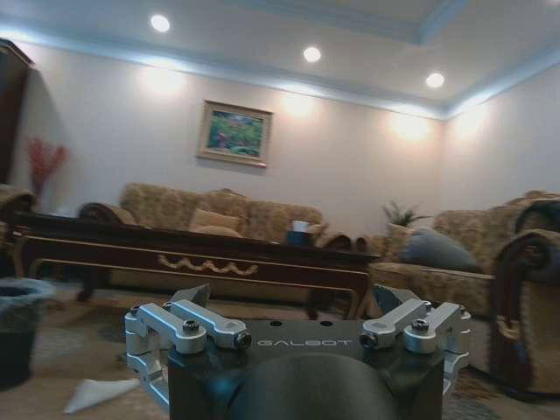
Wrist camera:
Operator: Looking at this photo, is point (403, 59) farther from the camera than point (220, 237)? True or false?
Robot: True
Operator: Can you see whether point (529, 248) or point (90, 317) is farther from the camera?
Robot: point (90, 317)
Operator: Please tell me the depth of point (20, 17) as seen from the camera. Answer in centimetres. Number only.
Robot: 356
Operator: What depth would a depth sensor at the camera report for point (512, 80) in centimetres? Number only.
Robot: 338
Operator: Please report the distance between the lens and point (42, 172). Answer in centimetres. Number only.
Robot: 337
